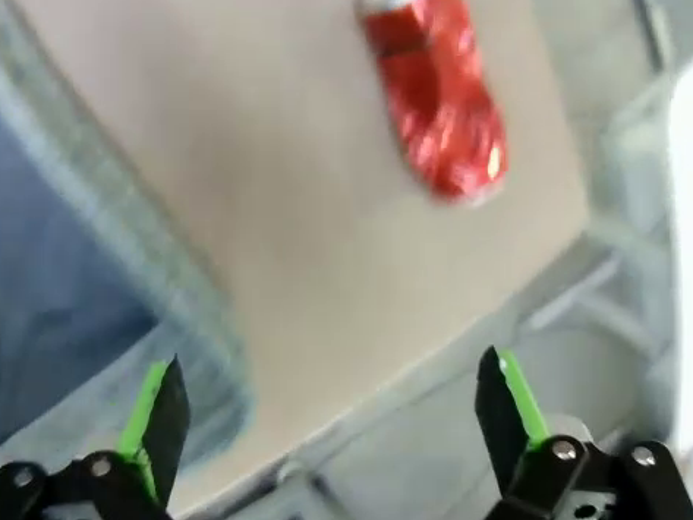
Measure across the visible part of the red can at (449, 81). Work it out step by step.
Actual span: about 5.7 cm
Edge pixels: (387, 101), (483, 71)
Span in pixels = sqrt((483 - 387)^2 + (101 - 71)^2) = 101 px
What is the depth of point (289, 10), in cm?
28.2
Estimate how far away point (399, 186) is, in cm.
33.6
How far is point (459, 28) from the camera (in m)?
0.262
